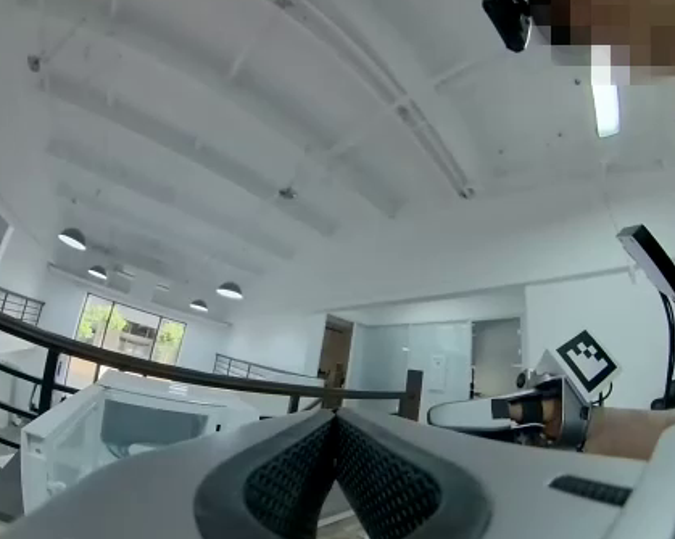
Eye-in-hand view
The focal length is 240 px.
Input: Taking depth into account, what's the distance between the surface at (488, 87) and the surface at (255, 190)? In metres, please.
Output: approximately 3.47 m
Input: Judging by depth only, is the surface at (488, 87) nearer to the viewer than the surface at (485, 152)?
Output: yes
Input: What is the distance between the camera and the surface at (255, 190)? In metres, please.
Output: approximately 3.85 m
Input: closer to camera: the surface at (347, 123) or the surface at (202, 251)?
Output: the surface at (347, 123)
